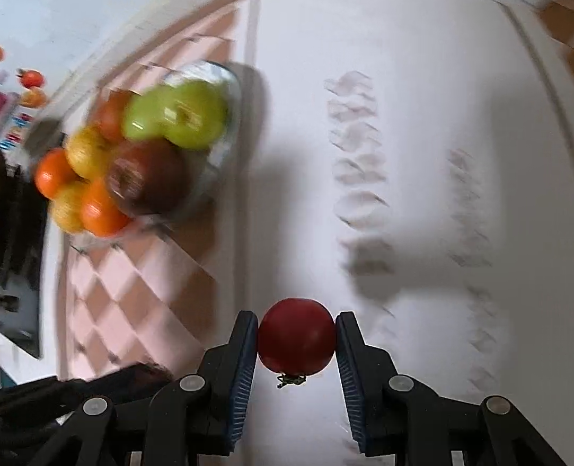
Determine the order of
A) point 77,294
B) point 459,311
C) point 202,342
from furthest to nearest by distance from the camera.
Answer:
1. point 77,294
2. point 202,342
3. point 459,311

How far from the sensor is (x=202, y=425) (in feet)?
0.214

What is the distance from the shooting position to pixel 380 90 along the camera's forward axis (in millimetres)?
195

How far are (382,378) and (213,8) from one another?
1.349 feet

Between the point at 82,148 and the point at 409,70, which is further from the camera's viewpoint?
the point at 82,148

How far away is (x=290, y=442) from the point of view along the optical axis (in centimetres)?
17.6

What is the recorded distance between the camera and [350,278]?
0.597 feet

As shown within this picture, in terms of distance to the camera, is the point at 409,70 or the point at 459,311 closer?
the point at 459,311

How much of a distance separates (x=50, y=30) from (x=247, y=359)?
0.533 meters

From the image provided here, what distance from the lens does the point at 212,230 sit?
0.240 metres

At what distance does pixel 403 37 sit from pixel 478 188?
0.410ft

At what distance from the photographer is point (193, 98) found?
0.201 meters

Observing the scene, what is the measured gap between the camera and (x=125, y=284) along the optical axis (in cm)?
28.5

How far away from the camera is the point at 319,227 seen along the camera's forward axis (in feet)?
0.648

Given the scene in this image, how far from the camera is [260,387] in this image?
19.5 cm

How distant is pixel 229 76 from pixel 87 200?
0.158 metres

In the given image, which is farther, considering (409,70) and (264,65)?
(264,65)

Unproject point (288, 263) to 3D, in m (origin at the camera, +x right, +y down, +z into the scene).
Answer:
(0.001, 0.019, 0.203)

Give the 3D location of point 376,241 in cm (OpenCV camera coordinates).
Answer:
(5.0, 0.5, 17.9)

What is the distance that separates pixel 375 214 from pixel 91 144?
27.8 centimetres

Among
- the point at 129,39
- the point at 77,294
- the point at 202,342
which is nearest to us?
the point at 202,342

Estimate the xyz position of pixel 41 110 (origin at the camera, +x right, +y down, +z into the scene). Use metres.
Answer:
(-0.503, -0.251, 0.495)

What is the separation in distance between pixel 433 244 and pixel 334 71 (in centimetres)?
14.3
